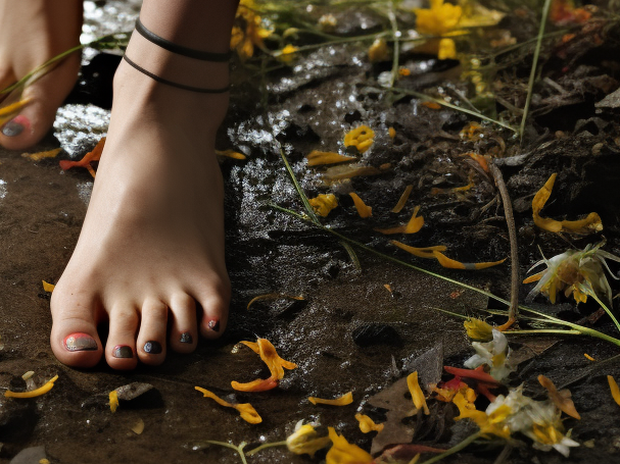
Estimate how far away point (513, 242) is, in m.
0.971
